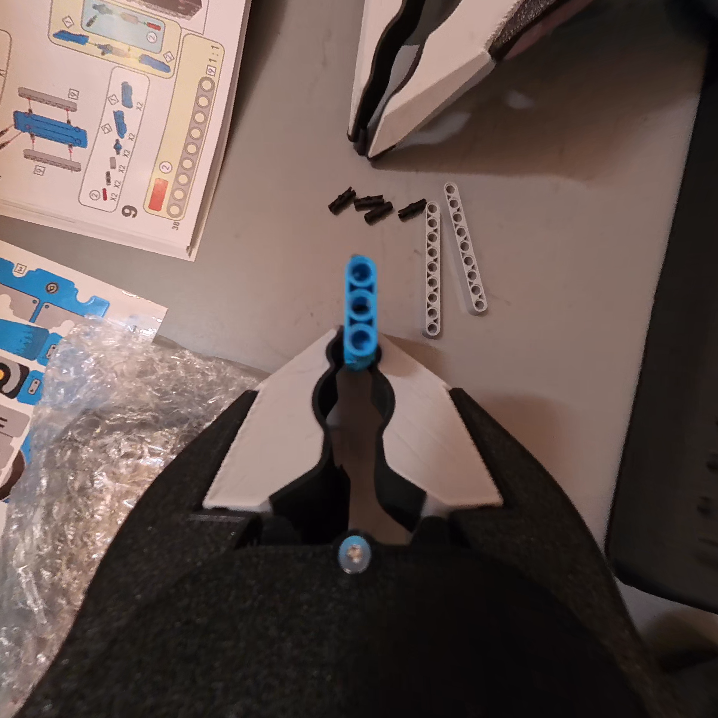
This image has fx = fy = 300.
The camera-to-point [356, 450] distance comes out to 153 millimeters.
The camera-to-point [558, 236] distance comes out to 171 millimeters.
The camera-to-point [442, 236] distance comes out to 166 millimeters.
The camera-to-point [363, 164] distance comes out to 165 millimeters.
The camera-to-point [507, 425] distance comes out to 160 millimeters.
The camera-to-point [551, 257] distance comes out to 170 millimeters.
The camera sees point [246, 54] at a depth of 165 millimeters.
